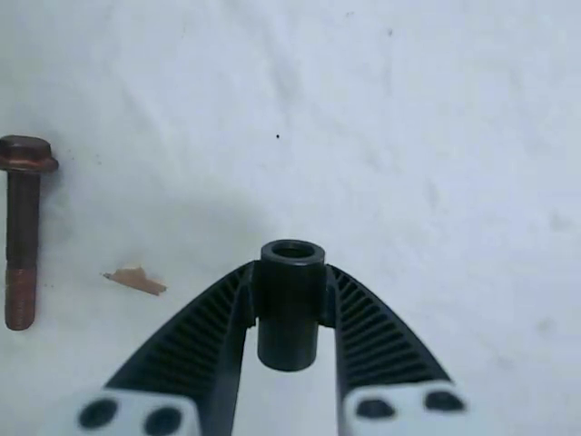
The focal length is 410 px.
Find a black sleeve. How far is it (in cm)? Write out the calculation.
Location: (291, 313)
Opposite edges: (292, 240), (292, 371)
Size in pixels = 371 - 240 = 131 px
Physical size ≈ 4.1 cm
Depth = focal length * physical size / size in pixels = 410 * 4.1 / 131 = 12.8 cm
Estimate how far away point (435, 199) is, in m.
0.167
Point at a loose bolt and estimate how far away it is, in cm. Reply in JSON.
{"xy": [21, 232], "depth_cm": 15.6}
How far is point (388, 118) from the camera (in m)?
0.159
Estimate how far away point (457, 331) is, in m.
0.180
